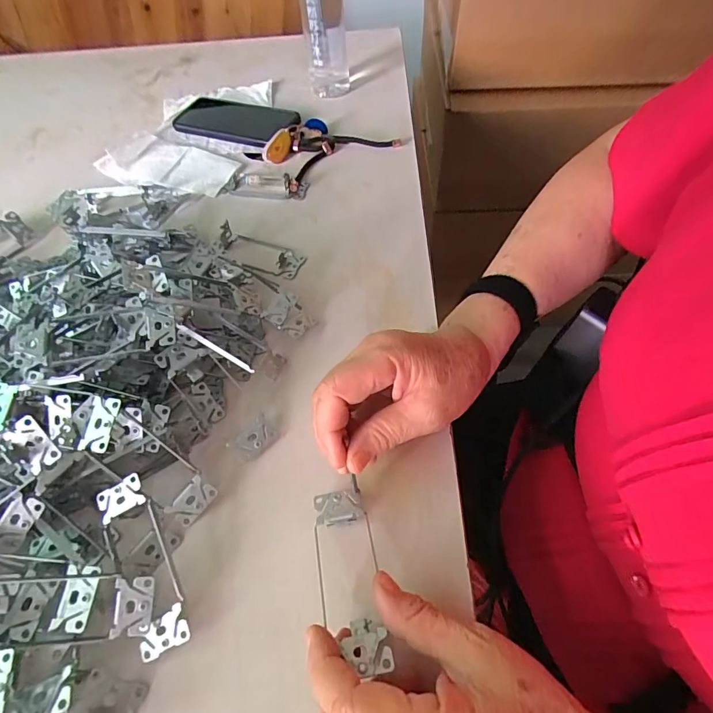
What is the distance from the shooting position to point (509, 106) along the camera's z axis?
2.317 ft

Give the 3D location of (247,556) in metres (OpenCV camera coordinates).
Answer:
(-0.073, 0.134, 0.284)

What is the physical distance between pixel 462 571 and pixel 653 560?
109mm

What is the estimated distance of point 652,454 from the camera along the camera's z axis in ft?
0.68

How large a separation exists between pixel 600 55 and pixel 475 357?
2.301 ft

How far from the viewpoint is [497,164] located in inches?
31.09

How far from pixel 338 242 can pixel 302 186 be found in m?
0.10

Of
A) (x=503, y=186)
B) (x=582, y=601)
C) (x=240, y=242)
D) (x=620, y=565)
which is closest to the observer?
(x=620, y=565)

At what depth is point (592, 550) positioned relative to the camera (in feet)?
0.97

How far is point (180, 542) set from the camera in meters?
0.29

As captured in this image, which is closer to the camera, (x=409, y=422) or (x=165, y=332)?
(x=409, y=422)

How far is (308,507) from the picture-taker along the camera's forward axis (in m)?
0.30

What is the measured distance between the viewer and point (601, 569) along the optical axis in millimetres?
286

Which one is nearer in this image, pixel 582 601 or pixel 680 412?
pixel 680 412

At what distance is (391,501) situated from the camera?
0.988 feet

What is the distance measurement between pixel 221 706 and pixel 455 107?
807 millimetres

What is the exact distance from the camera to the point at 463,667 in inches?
8.11

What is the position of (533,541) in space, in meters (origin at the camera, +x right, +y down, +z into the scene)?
(0.143, 0.149, 0.343)

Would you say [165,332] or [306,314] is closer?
[165,332]

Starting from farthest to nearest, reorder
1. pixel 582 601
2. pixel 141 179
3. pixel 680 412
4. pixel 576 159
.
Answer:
pixel 141 179, pixel 576 159, pixel 582 601, pixel 680 412

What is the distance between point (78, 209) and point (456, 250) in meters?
0.72

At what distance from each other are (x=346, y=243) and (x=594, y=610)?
0.37 metres

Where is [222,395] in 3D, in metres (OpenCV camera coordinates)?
(-0.110, 0.032, 0.349)
